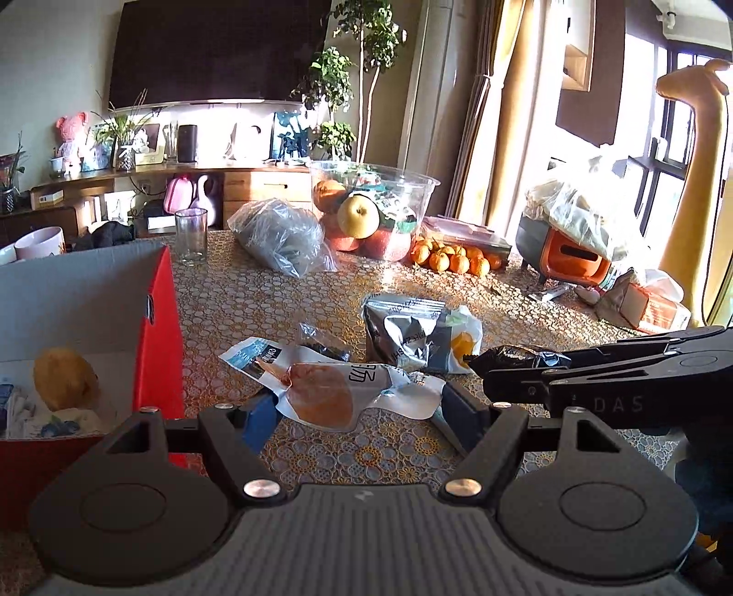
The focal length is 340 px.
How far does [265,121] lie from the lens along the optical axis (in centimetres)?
168.6

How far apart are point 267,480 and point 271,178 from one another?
1.679 meters

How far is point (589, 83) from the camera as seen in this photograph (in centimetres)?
164.9

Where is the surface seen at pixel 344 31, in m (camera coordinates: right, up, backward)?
(-0.095, 1.391, -1.337)

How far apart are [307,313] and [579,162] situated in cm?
57.6

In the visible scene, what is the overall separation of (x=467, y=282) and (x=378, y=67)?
1.529m

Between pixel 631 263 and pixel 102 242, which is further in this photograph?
pixel 631 263

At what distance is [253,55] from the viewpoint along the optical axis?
1396 mm

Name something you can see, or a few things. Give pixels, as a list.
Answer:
- red box (158, 330)

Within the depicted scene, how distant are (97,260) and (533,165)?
181.7 centimetres

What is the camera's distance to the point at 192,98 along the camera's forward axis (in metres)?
1.421

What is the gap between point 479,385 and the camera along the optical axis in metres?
0.331

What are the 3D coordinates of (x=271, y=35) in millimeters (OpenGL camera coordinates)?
(-485, 1429, -1358)

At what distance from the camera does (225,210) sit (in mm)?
1555

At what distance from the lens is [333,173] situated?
60.6 centimetres

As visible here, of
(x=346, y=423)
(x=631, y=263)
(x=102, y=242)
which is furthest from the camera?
(x=631, y=263)

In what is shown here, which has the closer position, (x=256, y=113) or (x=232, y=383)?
(x=232, y=383)

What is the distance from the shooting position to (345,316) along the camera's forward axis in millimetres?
418
